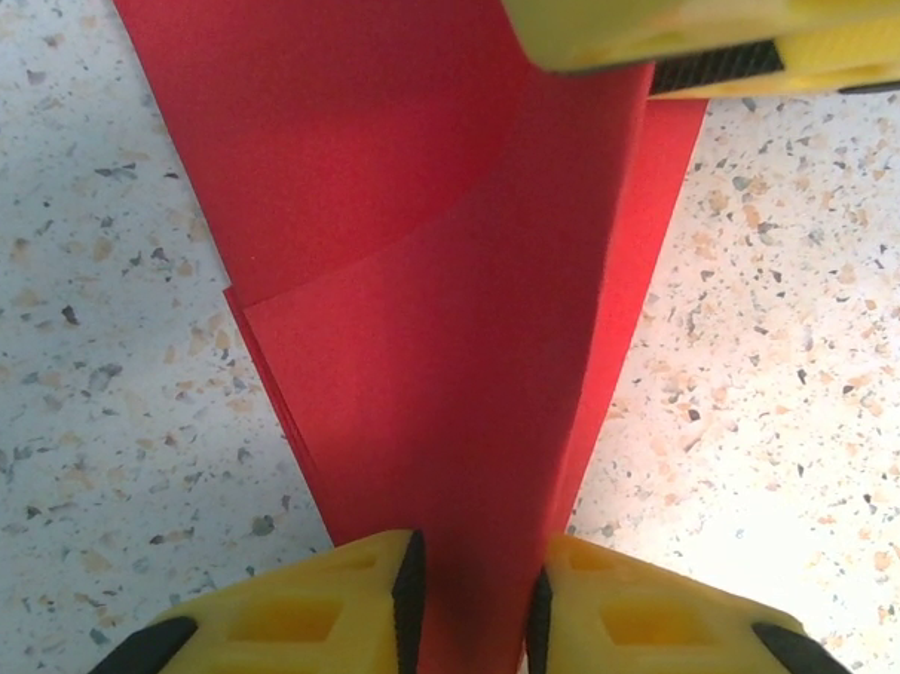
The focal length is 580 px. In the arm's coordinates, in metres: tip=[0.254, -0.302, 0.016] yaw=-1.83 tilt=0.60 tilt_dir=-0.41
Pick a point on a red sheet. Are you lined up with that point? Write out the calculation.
Red sheet: pixel (437, 253)
Going straight down, the gripper lands at: (472, 560)
Gap right in the picture ≈ -0.006 m
Gap up in the picture ≈ 0.051 m
Picture right, in the arm's axes = (cos(yaw), sin(yaw)) = (cos(-1.83), sin(-1.83)) = (-0.256, -0.967)
Picture up, in the arm's axes = (-sin(yaw), cos(yaw)) = (0.967, -0.256)
Move = gap right × picture right + gap up × picture up = -0.006 × (-0.256, -0.967) + 0.051 × (0.967, -0.256) = (0.051, -0.007) m
Goal = tip + move = (0.254, -0.302) + (0.051, -0.007) = (0.305, -0.309) m
Length of the move = √(0.051² + (-0.007)²) = 0.051 m
Lined up (within 0.02 m)? 0.051 ≥ 0.02, so no
